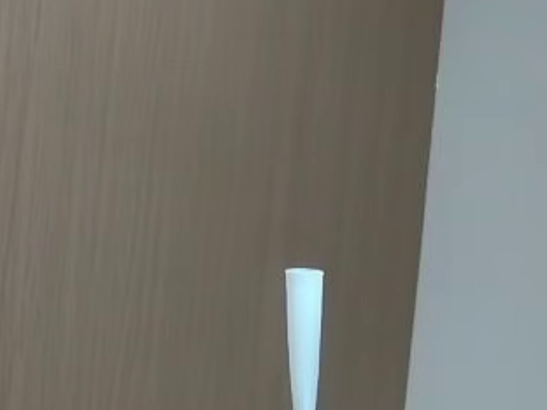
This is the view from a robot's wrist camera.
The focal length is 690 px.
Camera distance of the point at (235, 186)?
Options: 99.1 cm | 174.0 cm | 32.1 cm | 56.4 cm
56.4 cm
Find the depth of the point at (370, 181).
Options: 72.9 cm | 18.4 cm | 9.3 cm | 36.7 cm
72.9 cm
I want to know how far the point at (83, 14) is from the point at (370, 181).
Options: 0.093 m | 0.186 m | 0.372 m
0.372 m
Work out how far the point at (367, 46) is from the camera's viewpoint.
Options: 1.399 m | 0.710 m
0.710 m
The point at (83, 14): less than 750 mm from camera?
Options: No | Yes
Yes
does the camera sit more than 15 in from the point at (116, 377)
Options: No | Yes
Yes
